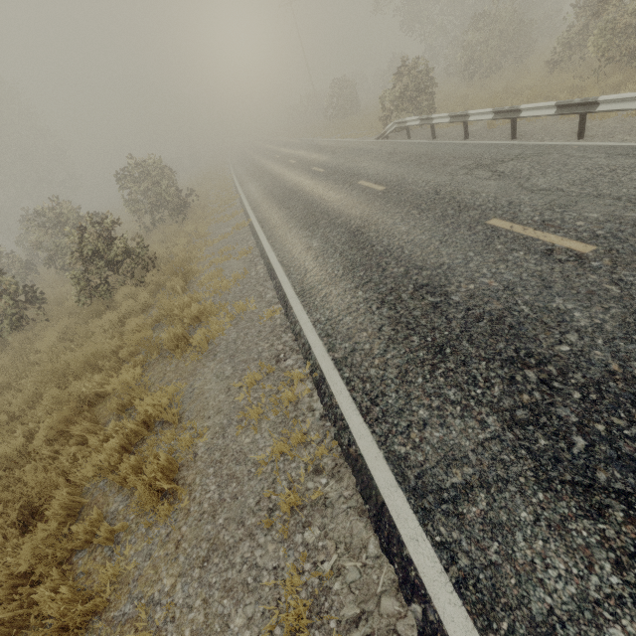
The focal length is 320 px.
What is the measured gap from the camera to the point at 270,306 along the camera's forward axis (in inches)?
249

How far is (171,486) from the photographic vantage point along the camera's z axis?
3.40 meters

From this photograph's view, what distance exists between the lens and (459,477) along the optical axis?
2.58 metres

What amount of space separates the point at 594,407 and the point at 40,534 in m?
5.51

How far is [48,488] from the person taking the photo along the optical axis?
14.1 feet

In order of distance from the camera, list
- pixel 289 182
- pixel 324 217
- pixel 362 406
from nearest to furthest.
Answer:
pixel 362 406 → pixel 324 217 → pixel 289 182

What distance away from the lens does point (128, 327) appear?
717 centimetres

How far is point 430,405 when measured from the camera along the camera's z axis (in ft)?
10.4

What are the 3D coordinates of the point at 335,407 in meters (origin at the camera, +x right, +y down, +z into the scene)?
(0.20, 1.03, 3.66)

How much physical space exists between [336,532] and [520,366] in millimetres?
2312

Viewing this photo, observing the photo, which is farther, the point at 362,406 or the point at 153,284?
the point at 153,284

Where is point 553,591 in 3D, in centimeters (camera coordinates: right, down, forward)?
(141, 164, 191)

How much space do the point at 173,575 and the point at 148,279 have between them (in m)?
8.68

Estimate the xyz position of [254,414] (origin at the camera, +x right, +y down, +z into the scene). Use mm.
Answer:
(-801, 1229, 4035)

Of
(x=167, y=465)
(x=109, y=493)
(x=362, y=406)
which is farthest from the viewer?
(x=109, y=493)

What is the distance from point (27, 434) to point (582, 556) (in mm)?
7728

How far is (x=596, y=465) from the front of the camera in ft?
7.52

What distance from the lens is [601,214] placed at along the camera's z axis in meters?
4.55

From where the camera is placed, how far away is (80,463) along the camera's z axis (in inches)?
186

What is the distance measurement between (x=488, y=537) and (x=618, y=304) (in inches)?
107

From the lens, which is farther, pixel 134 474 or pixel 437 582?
pixel 134 474

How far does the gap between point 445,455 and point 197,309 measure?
18.6ft

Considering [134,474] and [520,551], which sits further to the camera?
[134,474]
